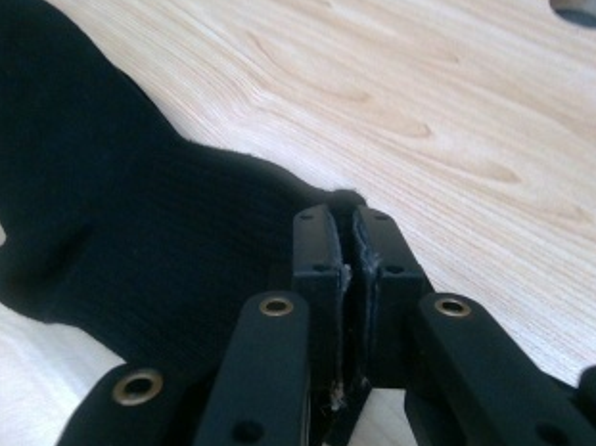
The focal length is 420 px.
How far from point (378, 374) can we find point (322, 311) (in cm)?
1.7

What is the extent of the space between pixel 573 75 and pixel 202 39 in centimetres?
22.7

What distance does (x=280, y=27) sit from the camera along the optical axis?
0.27 m

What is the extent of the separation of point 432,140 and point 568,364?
119 mm

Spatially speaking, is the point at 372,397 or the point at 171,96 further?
the point at 171,96

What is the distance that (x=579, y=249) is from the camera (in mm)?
185

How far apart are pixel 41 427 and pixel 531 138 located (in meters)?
0.26

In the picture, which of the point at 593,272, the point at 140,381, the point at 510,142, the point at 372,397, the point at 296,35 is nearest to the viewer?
the point at 140,381

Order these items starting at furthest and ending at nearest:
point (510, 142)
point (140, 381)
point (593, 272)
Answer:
1. point (510, 142)
2. point (593, 272)
3. point (140, 381)

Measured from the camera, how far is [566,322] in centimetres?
16.9

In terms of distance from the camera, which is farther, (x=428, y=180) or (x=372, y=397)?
(x=428, y=180)

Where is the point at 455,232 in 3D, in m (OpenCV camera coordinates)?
(0.072, 0.004, 0.191)

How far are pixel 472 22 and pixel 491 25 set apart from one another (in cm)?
1.2

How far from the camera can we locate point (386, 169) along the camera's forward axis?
0.21 metres

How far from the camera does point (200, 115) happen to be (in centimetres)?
23.3

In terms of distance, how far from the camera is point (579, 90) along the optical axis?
0.23 m

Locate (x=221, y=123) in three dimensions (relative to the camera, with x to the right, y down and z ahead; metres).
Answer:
(-0.042, -0.055, 0.230)

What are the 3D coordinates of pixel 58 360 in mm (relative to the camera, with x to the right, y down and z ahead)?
(-98, 56, 168)

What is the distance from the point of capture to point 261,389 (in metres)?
0.05

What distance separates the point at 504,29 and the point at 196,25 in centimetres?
19.9

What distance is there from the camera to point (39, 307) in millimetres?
174

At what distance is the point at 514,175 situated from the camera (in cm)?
20.6

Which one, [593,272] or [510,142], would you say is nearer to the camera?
[593,272]
